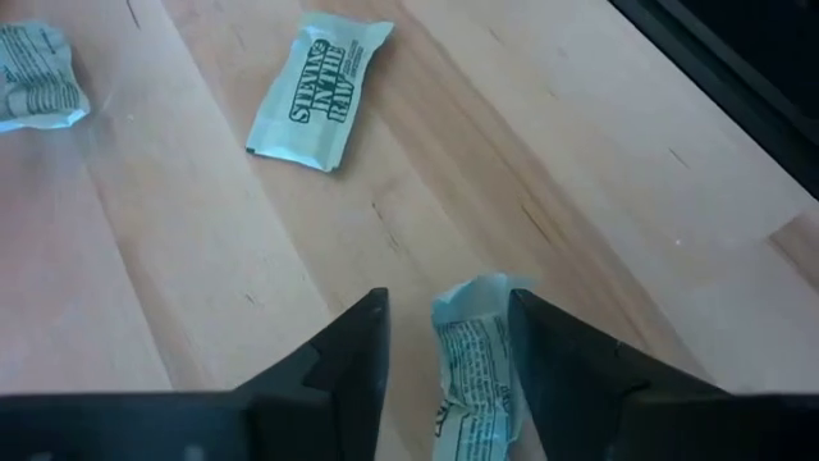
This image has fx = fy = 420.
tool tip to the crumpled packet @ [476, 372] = 1.7 centimetres
